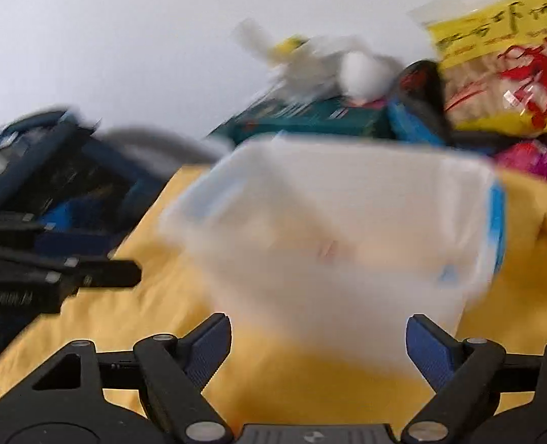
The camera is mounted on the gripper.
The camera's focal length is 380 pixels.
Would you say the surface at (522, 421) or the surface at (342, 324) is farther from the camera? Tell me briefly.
My answer is the surface at (342, 324).

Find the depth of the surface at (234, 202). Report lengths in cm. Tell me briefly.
Looks like 40.6 cm.

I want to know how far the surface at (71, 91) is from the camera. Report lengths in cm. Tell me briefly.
It's roughly 110.0 cm from the lens.

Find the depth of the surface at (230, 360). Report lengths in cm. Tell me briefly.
It's about 34.6 cm away.

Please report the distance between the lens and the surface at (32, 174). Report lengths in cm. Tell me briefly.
Depth: 58.5 cm.

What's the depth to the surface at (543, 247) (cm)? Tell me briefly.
Its depth is about 30.1 cm.

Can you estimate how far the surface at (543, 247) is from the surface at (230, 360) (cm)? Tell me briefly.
It comes to 32.7 cm.

